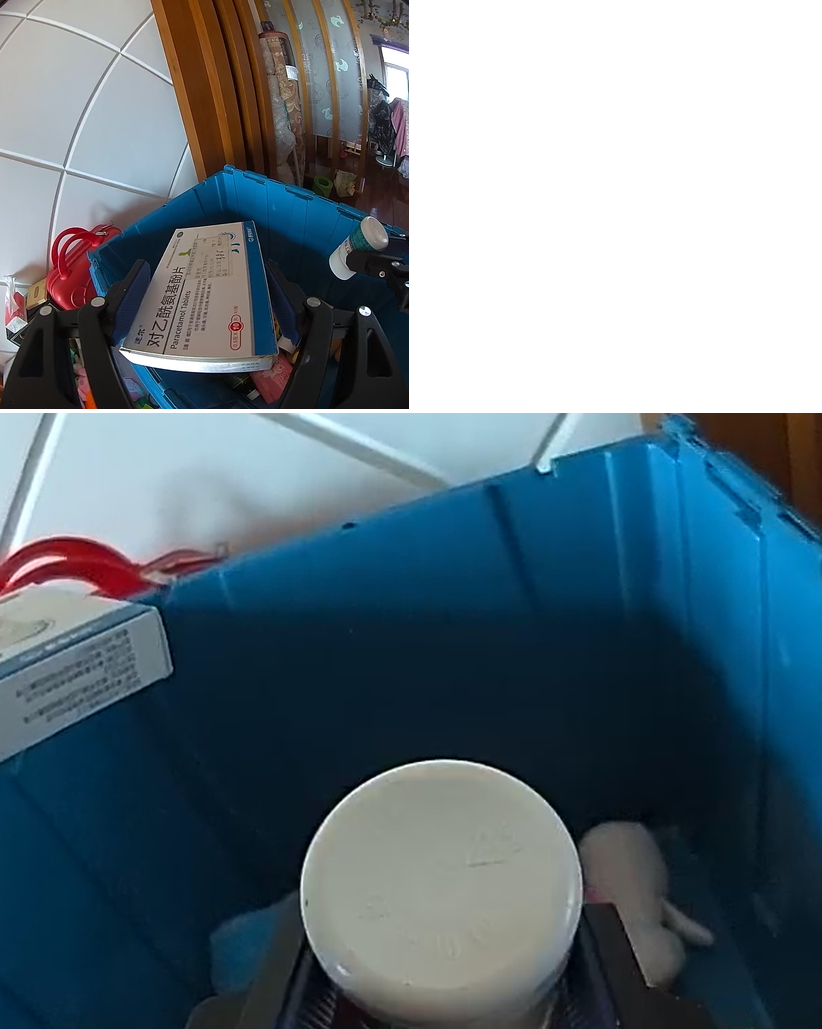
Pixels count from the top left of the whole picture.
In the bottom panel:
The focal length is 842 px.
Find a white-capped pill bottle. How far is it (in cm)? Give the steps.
Position in the image: (442, 908)
Endpoints: (350, 999), (560, 819)
Size in pixels = sqrt((560 - 350)^2 + (999 - 819)^2) = 277 px
Actual size ≈ 3.3 cm
Depth = focal length * actual size / size in pixels = 842 * 3.3 / 277 = 10.0 cm
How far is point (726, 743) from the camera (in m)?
0.464
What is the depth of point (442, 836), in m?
0.102
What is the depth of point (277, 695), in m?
0.511
